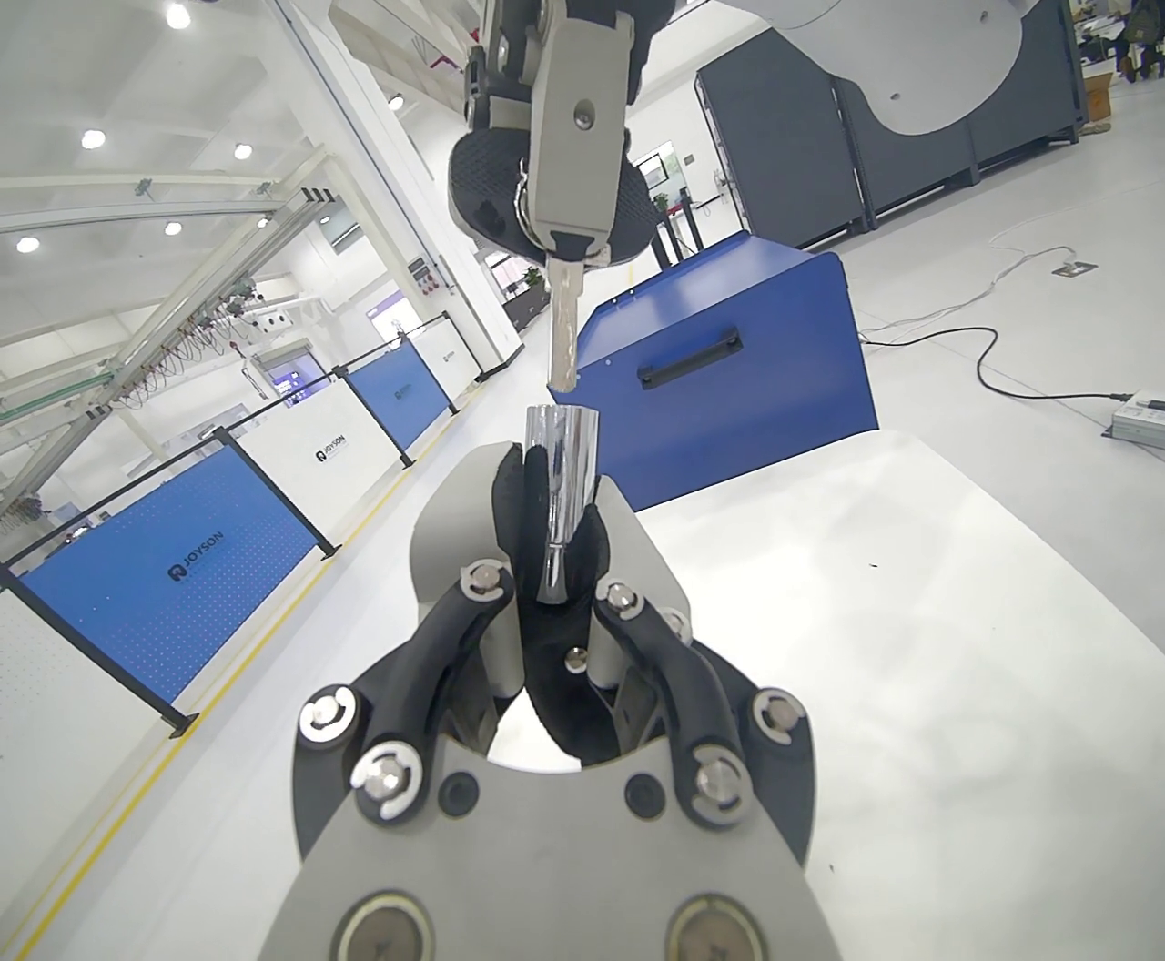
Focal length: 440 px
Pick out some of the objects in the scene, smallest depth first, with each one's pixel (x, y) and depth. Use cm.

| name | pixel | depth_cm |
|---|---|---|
| blue metal box | [744, 355] | 58.5 |
| blue barrier panel | [162, 584] | 235.7 |
| dark gray cabinet | [805, 159] | 313.8 |
| white barrier panel | [325, 451] | 369.3 |
| blue barrier panel | [400, 389] | 484.3 |
| white barrier panel | [439, 344] | 590.3 |

